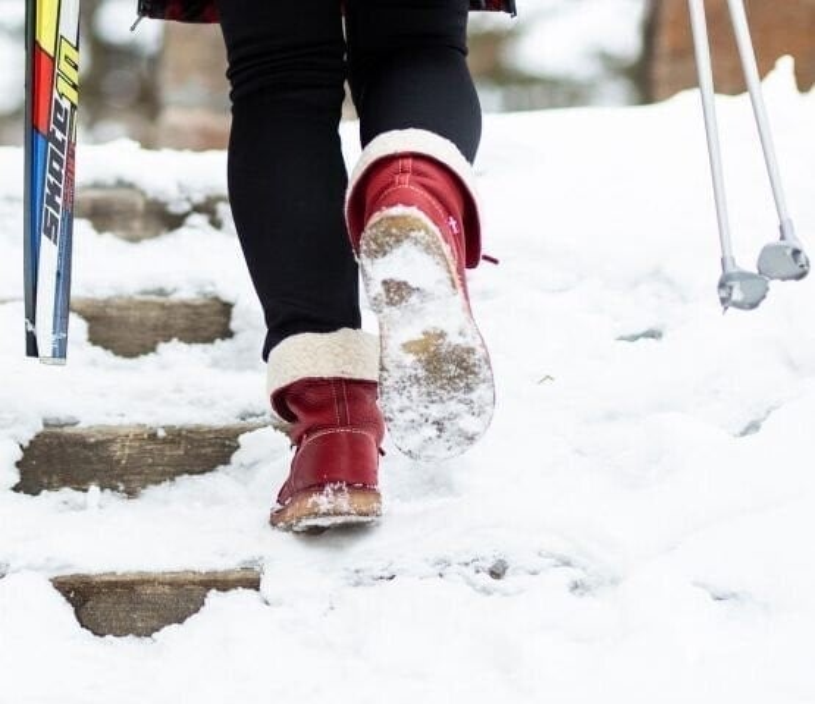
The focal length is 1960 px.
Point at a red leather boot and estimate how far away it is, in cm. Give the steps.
Position in the image: (423, 291)
Edge pixels: (403, 132), (444, 458)
Size in pixels = sqrt((444 - 403)**2 + (458 - 132)**2) = 329 px
Real size ~ 30.6 cm
Distance = focal length * real size / size in pixels = 1960 * 30.6 / 329 = 182.3 cm
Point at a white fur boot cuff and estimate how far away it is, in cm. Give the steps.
Position in the image: (323, 358)
Edge pixels: (269, 365), (378, 351)
Size in pixels = sqrt((378 - 269)**2 + (365 - 351)**2) = 110 px
Real size ~ 11.3 cm
Distance = focal length * real size / size in pixels = 1960 * 11.3 / 110 = 201.3 cm
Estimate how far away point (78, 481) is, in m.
2.253
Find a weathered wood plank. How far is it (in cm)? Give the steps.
Position in the image: (124, 455)
Edge pixels: (18, 467), (262, 426)
Size in pixels = sqrt((262 - 18)**2 + (467 - 426)**2) = 247 px
Real size ~ 28.8 cm
Distance = focal length * real size / size in pixels = 1960 * 28.8 / 247 = 228.5 cm
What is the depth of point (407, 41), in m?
1.983
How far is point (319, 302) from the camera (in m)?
2.007
